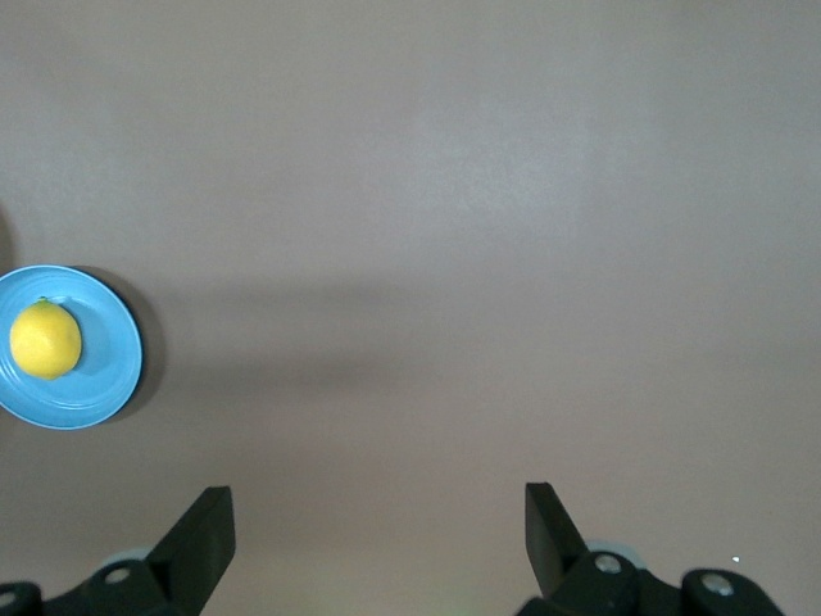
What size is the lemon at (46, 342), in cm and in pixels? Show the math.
Actual size ≈ 8.1 cm
Edges: (24, 309), (66, 372)
Size in pixels = √((66 − 24)² + (372 − 309)²) = 76 px
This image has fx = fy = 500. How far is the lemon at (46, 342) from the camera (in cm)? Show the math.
Depth = focal length × actual size ÷ size in pixels = 500 × 8.1 ÷ 76 = 53.3 cm
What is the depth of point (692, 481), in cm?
62.9
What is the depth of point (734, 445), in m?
0.622
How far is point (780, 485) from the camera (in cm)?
63.1
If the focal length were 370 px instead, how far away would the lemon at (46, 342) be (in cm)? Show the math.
Depth = focal length × actual size ÷ size in pixels = 370 × 8.1 ÷ 76 = 39.4 cm
